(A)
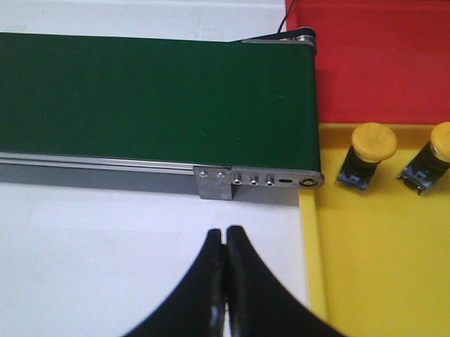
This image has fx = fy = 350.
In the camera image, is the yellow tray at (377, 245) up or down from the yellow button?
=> Down.
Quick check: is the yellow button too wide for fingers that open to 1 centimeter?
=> Yes.
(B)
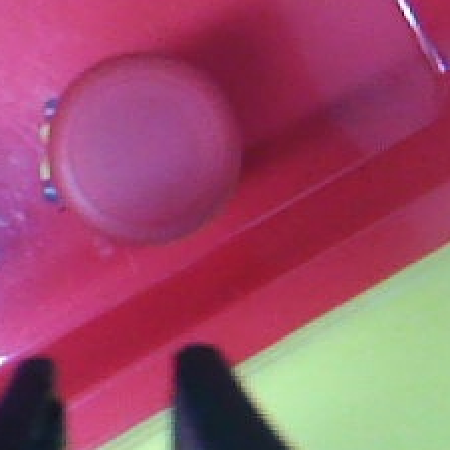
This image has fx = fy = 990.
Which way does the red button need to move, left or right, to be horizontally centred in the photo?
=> Right.
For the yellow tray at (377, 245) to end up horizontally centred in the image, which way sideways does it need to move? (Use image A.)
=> Left.
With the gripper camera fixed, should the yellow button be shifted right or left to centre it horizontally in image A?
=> Left.
